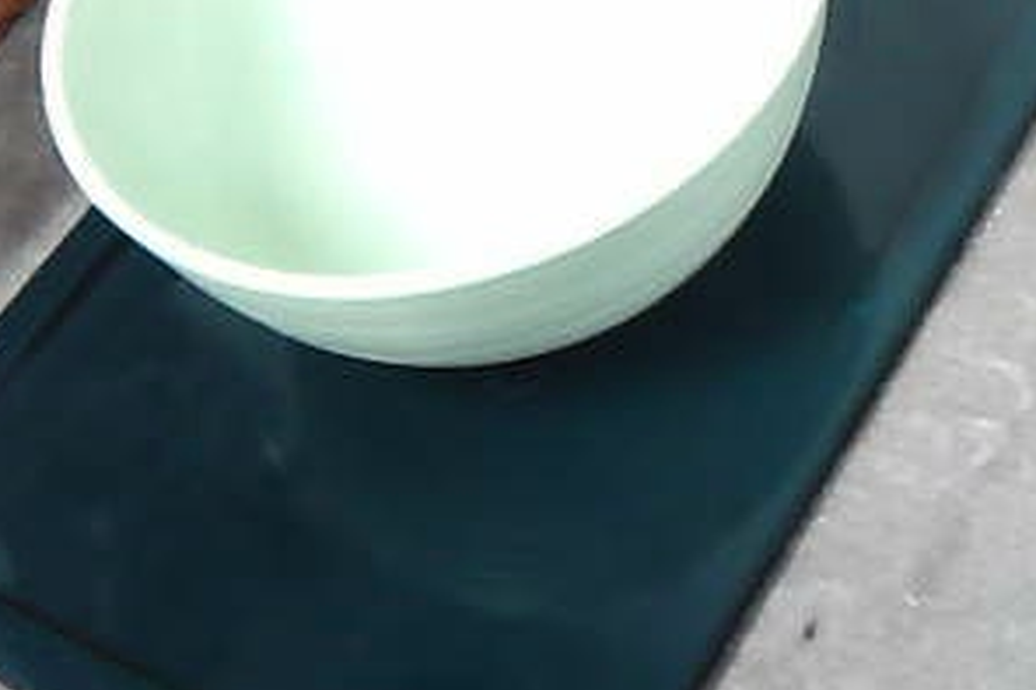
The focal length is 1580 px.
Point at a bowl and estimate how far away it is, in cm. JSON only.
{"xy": [442, 19], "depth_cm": 31.4}
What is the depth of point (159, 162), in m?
0.274
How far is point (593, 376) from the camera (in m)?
0.291
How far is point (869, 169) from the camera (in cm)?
30.1
